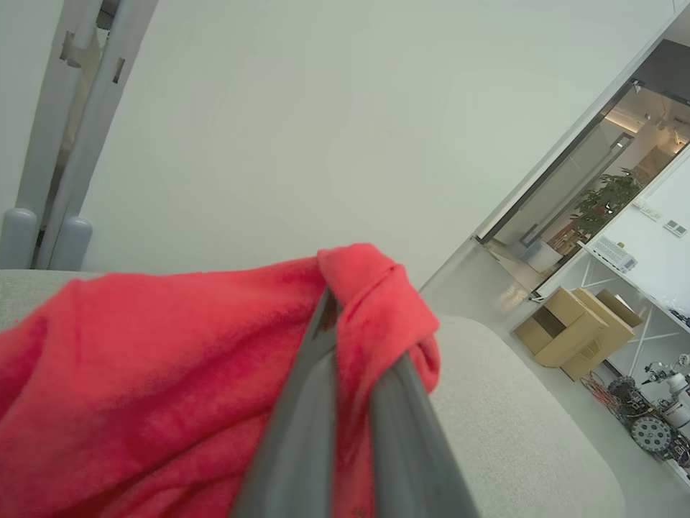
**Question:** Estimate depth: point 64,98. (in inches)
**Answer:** 17.4 inches

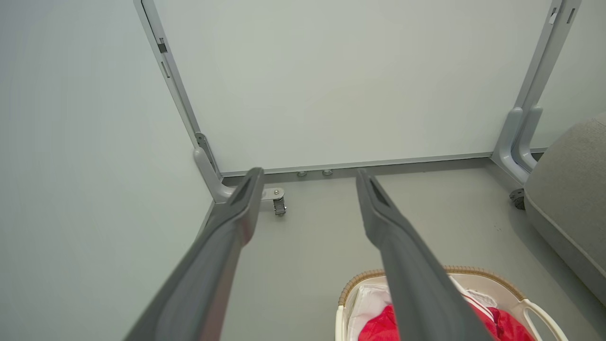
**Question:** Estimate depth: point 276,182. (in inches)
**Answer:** 33.5 inches

